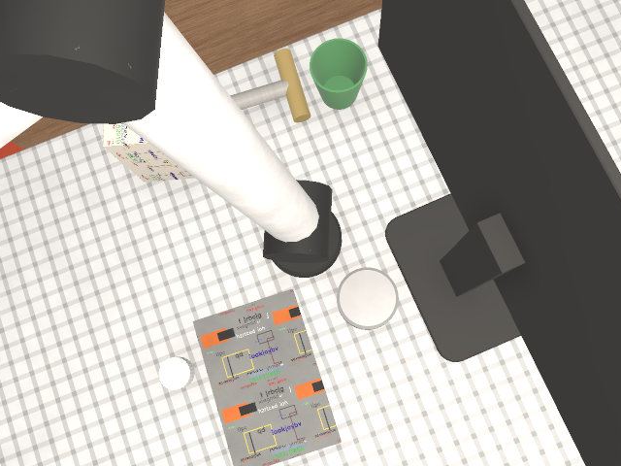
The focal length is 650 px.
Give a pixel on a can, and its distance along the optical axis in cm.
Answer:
(367, 298), 88.5 cm

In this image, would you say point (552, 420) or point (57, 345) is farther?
point (57, 345)

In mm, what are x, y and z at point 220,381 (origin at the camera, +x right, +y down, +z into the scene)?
(-125, 206, 897)

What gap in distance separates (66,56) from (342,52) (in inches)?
27.50

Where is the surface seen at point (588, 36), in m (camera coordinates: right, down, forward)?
(0.415, -0.294, 0.974)

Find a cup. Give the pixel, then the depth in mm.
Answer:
[339,72], 972 mm

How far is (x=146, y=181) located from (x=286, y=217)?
380 millimetres

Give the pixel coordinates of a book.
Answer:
(266, 382)

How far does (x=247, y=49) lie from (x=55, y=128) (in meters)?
0.52

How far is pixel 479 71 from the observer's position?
549 mm

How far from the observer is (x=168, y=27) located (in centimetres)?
34.3

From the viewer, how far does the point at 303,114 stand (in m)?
0.95

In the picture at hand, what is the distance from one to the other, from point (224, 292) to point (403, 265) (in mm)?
259

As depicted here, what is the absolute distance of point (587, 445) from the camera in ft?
2.30

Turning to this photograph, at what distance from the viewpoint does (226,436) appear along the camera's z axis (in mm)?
883

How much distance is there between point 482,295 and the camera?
90.2 cm

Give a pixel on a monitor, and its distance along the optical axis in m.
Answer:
(546, 225), 0.550 m

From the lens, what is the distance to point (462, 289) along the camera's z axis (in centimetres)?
84.7

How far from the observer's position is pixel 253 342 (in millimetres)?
905
